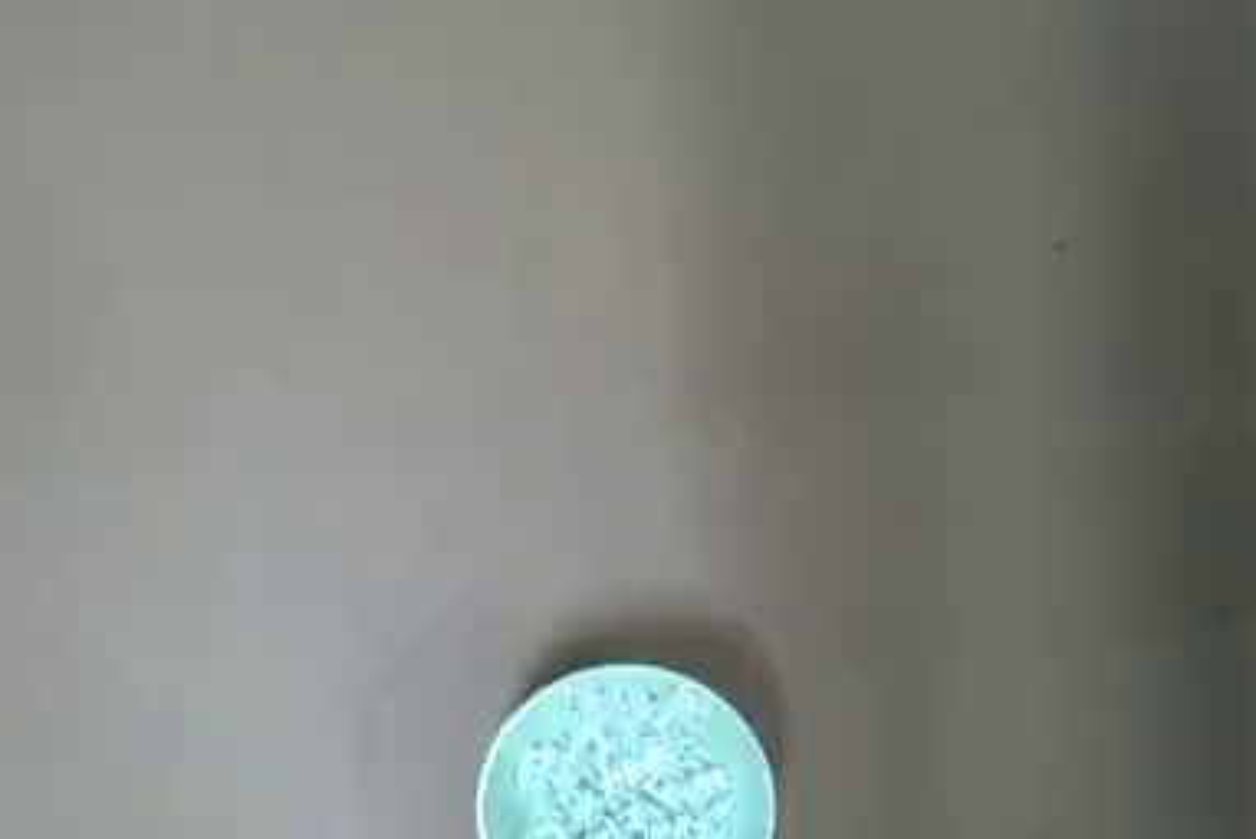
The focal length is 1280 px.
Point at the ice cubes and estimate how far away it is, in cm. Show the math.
Position in the image: (626, 794)
Endpoints: (523, 829), (709, 747)
Apparent span = sqrt((709 - 523)^2 + (829 - 747)^2) = 203 px
Real span: about 9.7 cm
Depth = focal length * real span / apparent span = 1280 * 9.7 / 203 = 61.2 cm
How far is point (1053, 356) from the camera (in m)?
0.614
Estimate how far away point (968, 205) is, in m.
0.608
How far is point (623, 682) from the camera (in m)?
0.596
